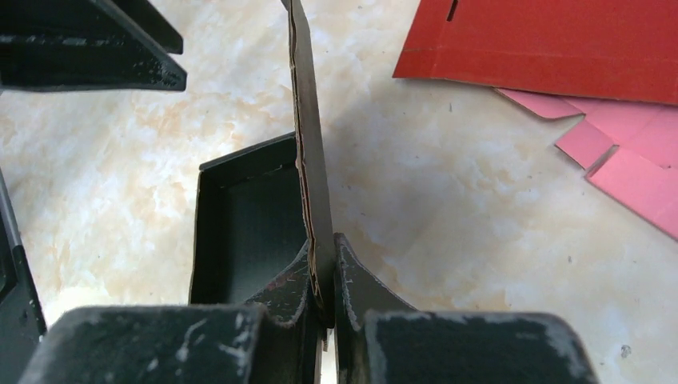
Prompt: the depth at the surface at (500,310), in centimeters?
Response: Depth: 17.9 centimeters.

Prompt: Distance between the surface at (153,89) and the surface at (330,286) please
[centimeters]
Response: Around 15.8 centimeters.

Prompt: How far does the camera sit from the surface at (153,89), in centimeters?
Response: Around 19.1 centimeters.

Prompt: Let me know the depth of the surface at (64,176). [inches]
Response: Somewhere near 15.1 inches.

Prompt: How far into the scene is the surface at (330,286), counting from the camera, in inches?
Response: Roughly 4.1 inches.

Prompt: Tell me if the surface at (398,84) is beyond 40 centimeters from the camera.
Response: no

